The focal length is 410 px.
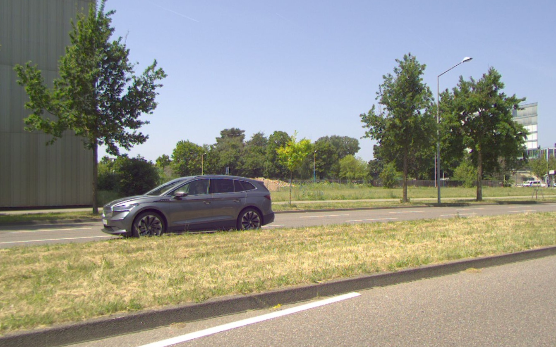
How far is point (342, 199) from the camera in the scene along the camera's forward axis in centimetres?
2982

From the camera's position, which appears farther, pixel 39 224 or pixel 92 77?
pixel 92 77

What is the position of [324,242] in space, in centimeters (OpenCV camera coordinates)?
(90, 130, 800)

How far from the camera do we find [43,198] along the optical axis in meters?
22.6

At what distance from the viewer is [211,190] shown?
10.4m

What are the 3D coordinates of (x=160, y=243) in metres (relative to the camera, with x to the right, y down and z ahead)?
(-2.16, 1.23, 7.38)

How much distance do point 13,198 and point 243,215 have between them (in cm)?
1740

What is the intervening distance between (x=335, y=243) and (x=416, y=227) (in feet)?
11.8

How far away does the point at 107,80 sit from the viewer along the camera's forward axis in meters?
18.8

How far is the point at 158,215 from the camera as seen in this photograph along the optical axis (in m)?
9.76

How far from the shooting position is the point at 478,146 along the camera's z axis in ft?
115

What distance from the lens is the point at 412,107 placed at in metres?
27.5

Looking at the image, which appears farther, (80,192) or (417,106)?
(417,106)

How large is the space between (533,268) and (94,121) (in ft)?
55.6

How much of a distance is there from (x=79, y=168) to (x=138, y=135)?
20.7 feet

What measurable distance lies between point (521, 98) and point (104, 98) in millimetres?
32270

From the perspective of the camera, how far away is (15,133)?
2181 centimetres

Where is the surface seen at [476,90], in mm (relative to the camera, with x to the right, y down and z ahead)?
(16327, -6573, 34490)

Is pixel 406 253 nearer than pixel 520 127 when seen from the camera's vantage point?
Yes

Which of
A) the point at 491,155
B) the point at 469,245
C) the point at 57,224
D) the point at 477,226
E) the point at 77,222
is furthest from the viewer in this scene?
the point at 491,155

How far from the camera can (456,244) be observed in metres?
7.56

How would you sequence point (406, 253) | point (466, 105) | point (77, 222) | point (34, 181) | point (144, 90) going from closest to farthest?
point (406, 253) < point (77, 222) < point (144, 90) < point (34, 181) < point (466, 105)

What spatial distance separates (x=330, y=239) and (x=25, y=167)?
67.6ft
